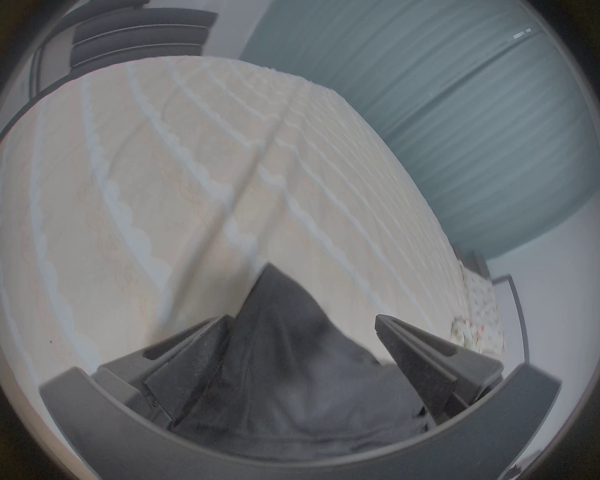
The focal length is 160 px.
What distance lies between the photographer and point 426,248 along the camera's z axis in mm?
452

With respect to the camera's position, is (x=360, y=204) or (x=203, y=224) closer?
(x=203, y=224)

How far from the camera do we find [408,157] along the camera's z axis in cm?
105.8

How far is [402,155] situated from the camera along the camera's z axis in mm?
1070

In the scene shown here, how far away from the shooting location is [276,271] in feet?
0.447

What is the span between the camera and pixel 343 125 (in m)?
0.466

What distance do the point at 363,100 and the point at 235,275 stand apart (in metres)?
1.491

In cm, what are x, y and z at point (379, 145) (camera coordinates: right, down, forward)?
(40.3, -47.1, 68.9)

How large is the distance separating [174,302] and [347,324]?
0.161 metres

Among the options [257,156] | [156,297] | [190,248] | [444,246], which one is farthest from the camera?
[444,246]

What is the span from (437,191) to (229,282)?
1.607 meters

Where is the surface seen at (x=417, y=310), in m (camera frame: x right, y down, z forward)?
(0.238, 0.142, 0.267)

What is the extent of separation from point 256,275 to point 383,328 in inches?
3.81

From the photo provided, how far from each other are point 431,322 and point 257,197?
0.457m

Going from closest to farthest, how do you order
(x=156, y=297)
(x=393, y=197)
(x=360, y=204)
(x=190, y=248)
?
1. (x=156, y=297)
2. (x=190, y=248)
3. (x=360, y=204)
4. (x=393, y=197)

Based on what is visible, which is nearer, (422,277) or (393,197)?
(422,277)

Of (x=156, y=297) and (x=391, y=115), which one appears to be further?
(x=391, y=115)

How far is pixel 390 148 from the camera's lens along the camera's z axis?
1094 millimetres

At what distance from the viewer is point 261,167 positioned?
172 millimetres

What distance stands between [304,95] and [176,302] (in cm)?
59.2

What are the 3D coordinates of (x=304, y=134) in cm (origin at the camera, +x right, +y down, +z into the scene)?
(1.0, -19.8, 27.1)

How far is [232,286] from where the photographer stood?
0.365 feet

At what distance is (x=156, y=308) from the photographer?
0.258ft
